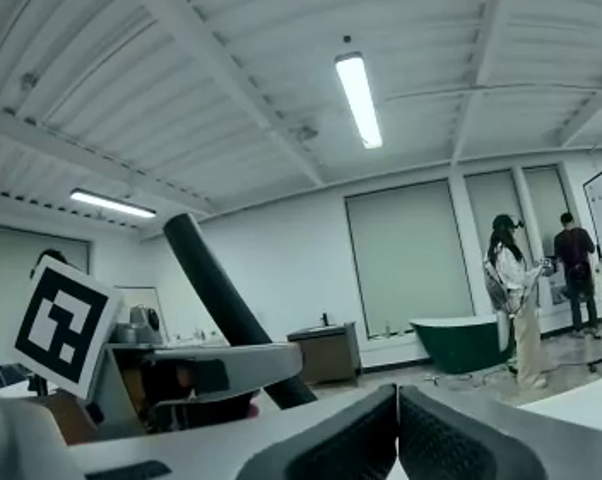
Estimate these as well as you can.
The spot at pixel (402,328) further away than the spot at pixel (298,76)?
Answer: Yes
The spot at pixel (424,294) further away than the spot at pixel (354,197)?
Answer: No
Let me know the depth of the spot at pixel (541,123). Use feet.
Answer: 6.2 feet
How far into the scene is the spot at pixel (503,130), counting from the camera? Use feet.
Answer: 7.0 feet
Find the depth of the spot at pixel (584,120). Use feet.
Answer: 5.0 feet
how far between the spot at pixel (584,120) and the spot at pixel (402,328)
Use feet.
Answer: 10.4 feet
